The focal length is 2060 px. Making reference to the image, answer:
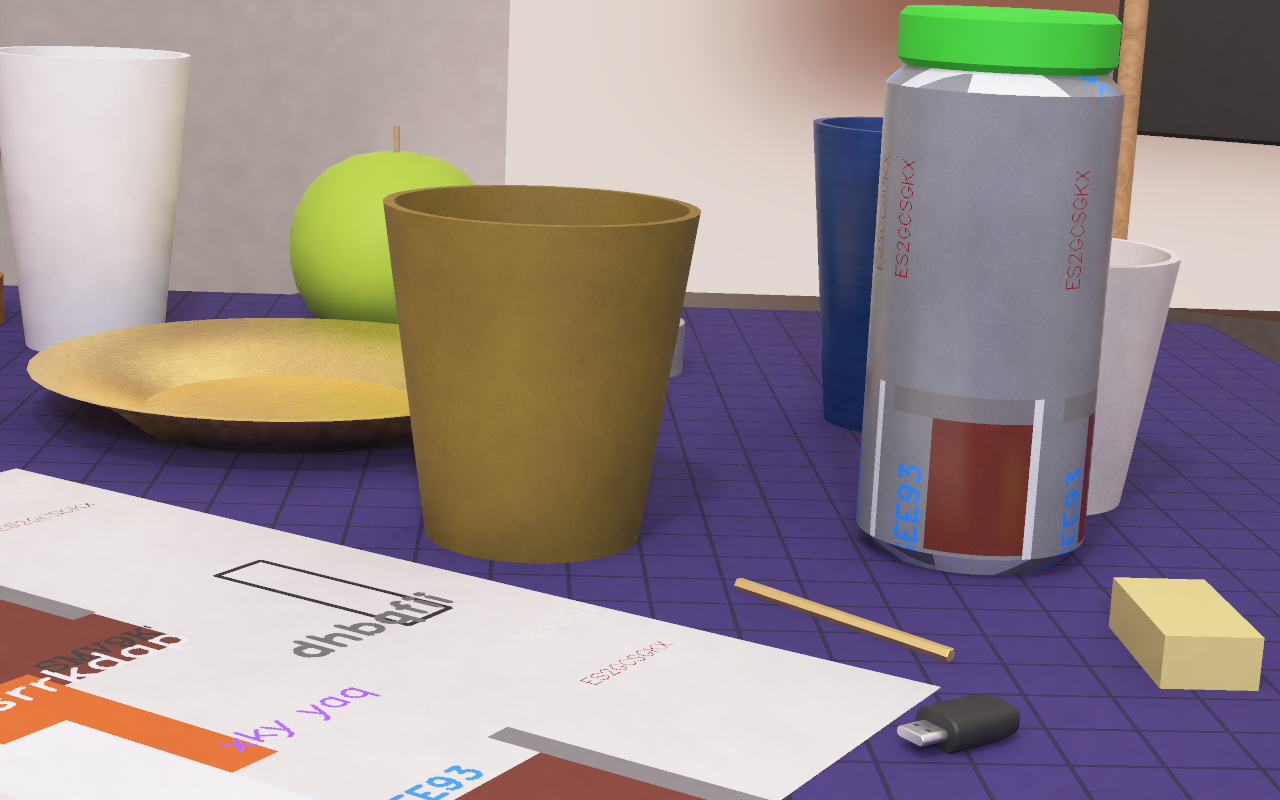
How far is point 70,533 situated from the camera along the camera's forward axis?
550 millimetres

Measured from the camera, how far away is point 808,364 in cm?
81.5

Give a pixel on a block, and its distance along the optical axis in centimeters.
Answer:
[1186,634], 46.7 centimeters

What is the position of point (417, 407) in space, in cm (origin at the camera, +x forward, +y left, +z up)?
(54.6, 5.9, -0.2)

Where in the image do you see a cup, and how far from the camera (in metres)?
[91, 183], 0.753 metres

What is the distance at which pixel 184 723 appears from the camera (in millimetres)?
423

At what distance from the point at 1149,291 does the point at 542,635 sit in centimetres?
21.8

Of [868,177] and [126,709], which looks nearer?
[126,709]

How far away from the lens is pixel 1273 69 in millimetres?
2317

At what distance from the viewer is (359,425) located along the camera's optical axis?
0.63 m

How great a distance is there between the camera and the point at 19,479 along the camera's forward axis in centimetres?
60.0

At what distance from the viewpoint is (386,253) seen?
30.39 inches

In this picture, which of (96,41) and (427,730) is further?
(96,41)

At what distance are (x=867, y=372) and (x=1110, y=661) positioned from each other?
0.373ft

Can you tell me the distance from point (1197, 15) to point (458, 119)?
334.0 centimetres

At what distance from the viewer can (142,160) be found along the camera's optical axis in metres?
0.76

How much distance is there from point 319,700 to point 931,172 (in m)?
0.21

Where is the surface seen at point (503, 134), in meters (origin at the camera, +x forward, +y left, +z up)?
(5.698, 0.378, 0.735)

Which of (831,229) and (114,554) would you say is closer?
(114,554)
